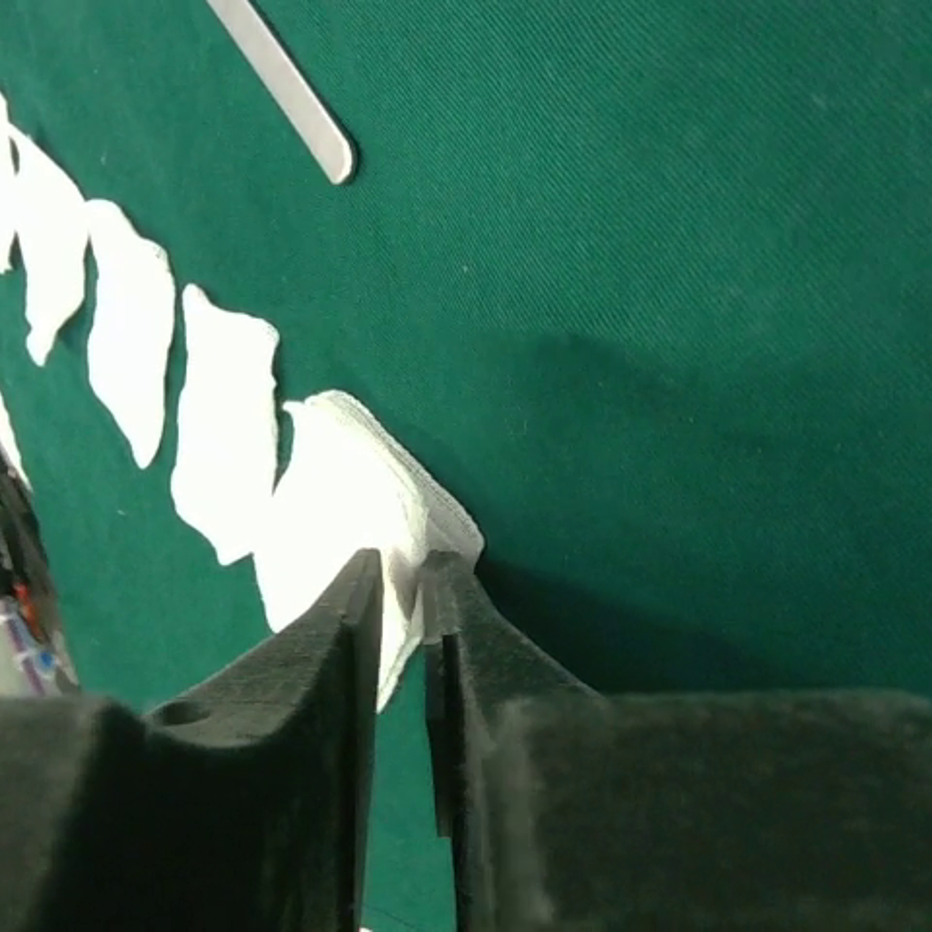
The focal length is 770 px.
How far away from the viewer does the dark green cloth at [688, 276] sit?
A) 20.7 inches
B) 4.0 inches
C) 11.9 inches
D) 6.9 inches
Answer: B
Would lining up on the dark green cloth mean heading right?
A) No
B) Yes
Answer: B
